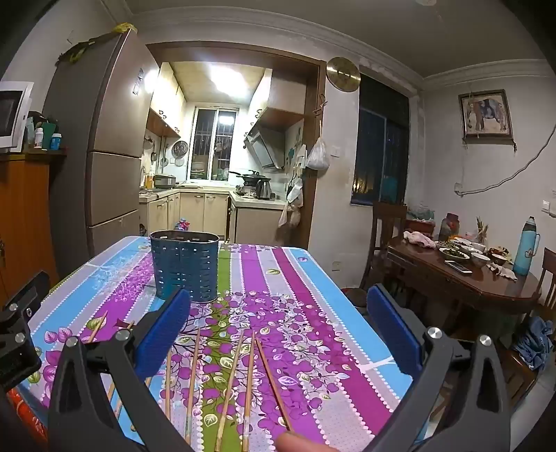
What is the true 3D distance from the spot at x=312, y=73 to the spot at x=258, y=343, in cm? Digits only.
206.5
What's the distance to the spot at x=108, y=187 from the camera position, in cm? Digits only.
81.7
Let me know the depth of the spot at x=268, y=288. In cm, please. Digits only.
54.1
